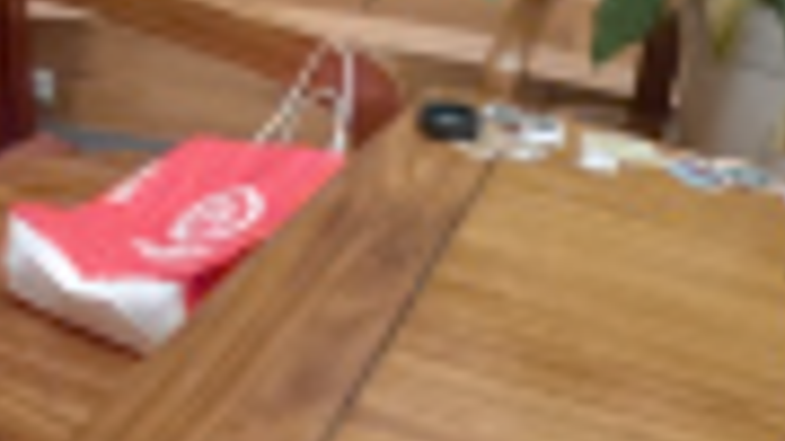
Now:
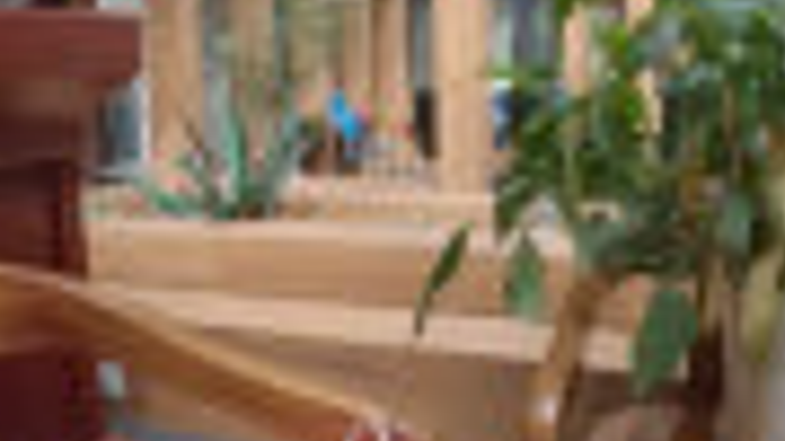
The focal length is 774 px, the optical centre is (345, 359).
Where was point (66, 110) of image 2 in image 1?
out of view
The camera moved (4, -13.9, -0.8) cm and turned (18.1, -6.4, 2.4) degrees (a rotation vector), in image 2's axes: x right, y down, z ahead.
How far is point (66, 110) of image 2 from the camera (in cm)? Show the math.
Same point in image 1: out of view, so can't triangulate
Depth by eye ≈ 149.1 cm
